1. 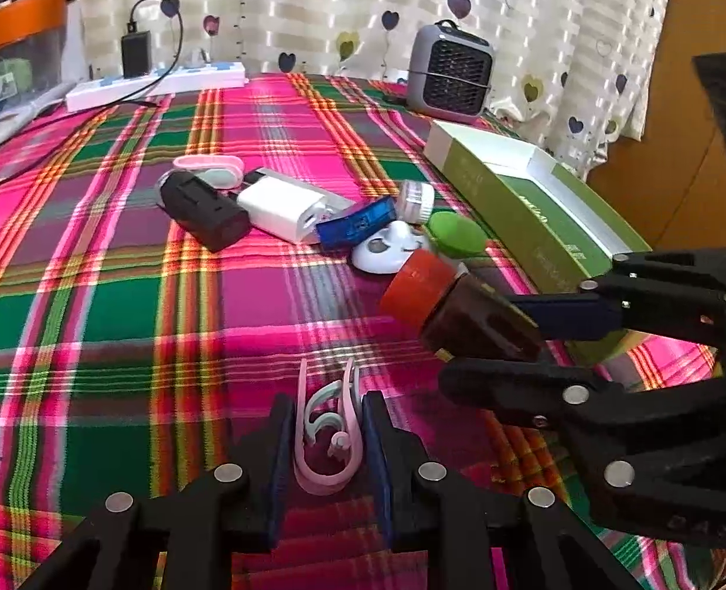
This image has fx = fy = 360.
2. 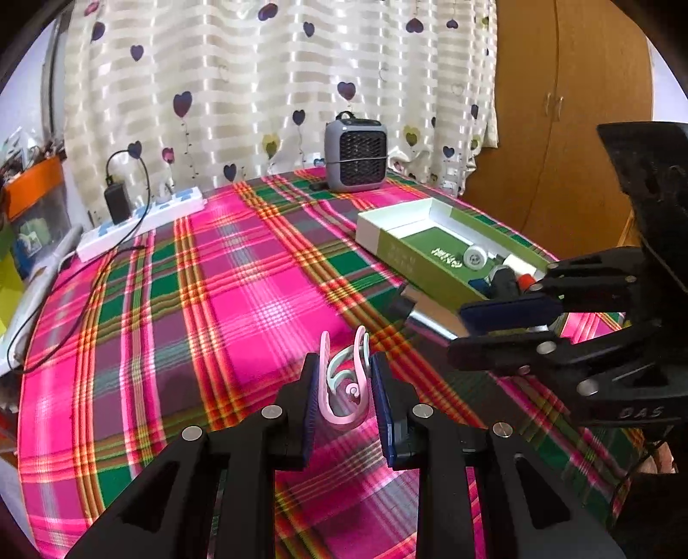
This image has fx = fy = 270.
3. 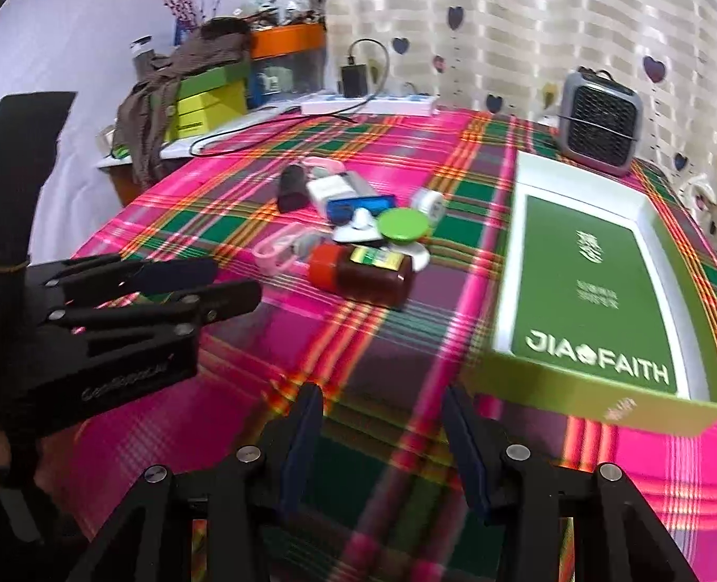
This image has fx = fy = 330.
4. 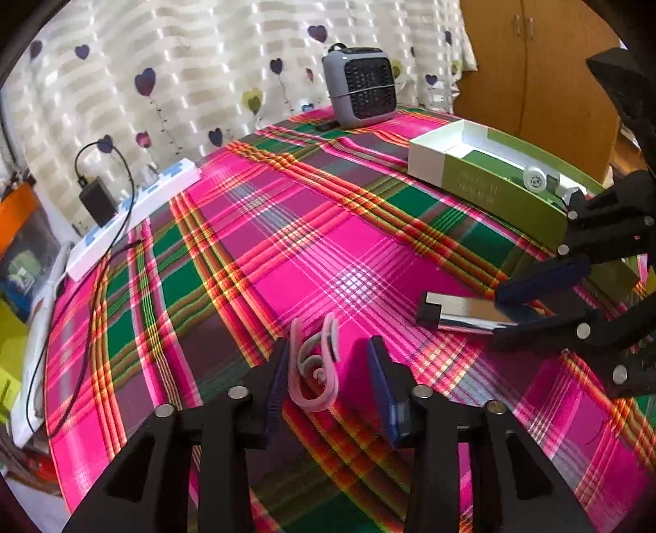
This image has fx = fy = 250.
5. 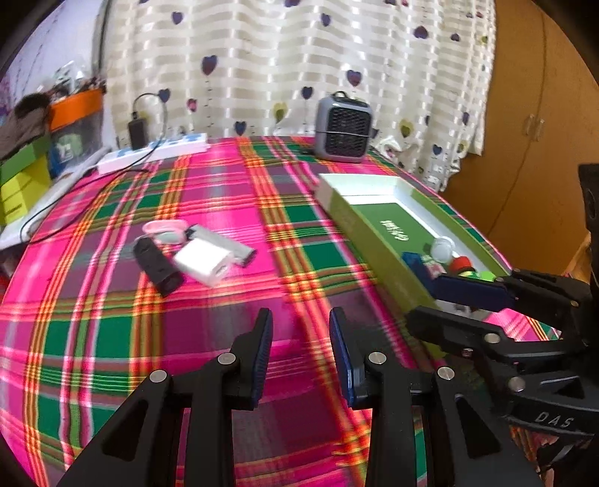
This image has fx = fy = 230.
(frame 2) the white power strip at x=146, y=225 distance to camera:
33.8 cm.
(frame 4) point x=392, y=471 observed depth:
8.6 cm.
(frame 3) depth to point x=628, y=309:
16.3 cm.
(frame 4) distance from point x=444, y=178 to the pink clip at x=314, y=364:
18.5 cm.
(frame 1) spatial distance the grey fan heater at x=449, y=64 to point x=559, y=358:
39.5 cm.
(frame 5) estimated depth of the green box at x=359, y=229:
22.1 cm.
